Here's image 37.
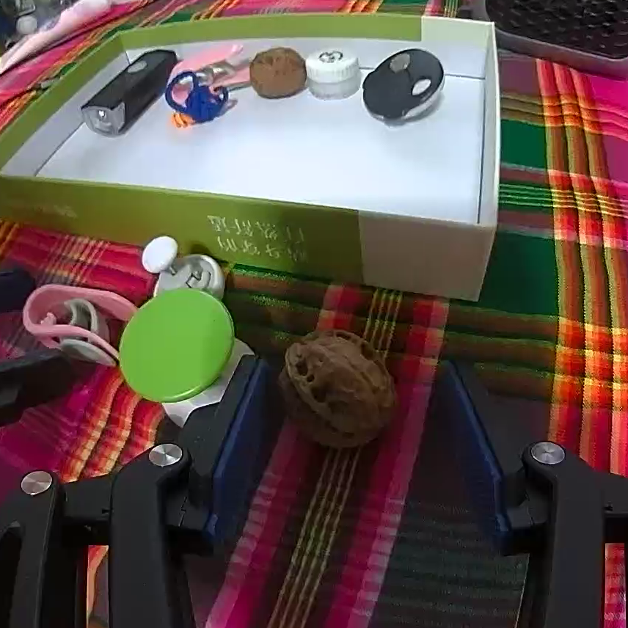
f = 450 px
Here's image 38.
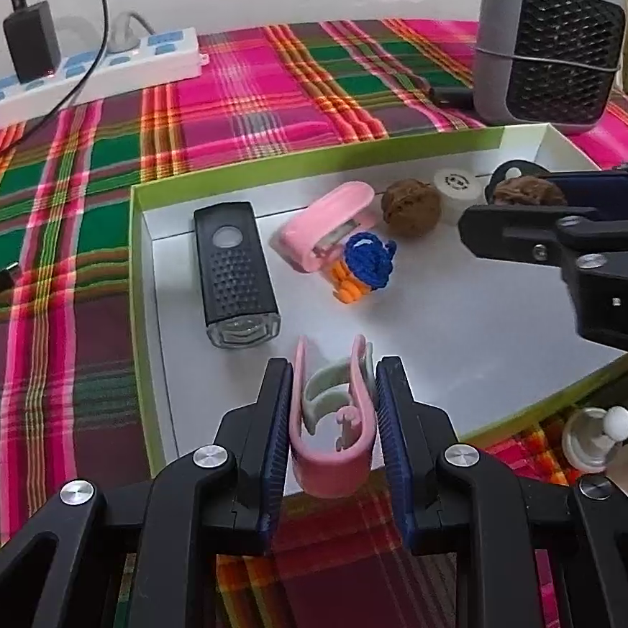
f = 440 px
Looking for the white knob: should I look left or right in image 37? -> left
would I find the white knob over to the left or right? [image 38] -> right
